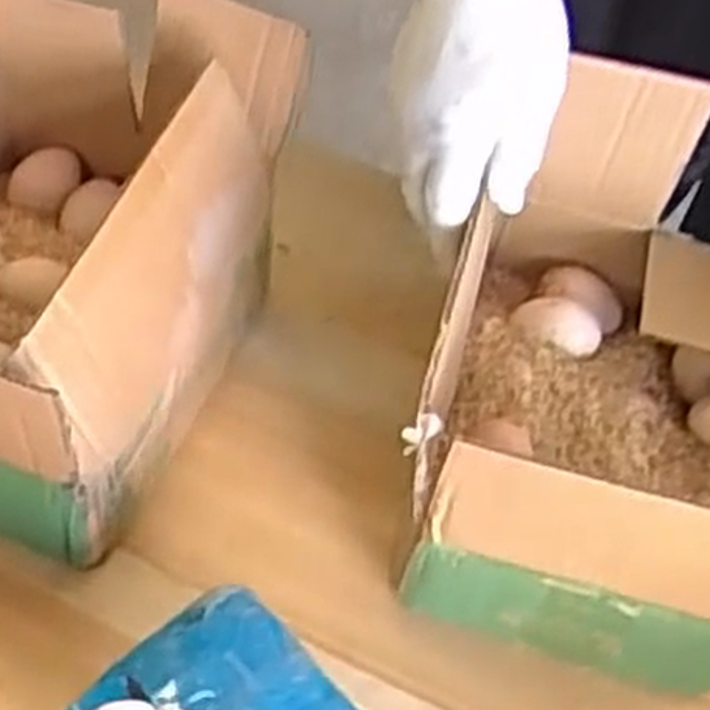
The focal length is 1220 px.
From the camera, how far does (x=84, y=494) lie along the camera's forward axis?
1.979 ft

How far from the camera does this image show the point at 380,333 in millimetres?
797

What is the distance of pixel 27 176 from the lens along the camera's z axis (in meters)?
0.777

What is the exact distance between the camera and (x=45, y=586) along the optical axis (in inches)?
26.08

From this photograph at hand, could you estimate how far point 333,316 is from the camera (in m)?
0.812

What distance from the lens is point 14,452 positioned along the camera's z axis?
58.2cm

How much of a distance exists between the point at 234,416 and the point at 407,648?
0.185 meters

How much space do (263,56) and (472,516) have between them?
28.9 centimetres

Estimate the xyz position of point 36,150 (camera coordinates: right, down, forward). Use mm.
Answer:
(-203, -129, 774)

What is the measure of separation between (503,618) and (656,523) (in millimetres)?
129

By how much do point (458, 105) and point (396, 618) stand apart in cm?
27.3

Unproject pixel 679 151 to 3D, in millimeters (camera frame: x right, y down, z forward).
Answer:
(180, -111, 735)

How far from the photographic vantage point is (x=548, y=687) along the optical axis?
67.2cm

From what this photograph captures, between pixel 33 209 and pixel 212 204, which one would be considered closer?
pixel 212 204

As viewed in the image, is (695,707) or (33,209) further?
(33,209)

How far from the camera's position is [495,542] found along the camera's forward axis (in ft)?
1.969

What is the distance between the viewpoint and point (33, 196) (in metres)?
0.781

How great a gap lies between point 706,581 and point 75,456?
30.3cm

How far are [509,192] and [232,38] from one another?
185 mm

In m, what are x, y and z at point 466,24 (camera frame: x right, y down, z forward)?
(0.050, -0.153, 0.606)
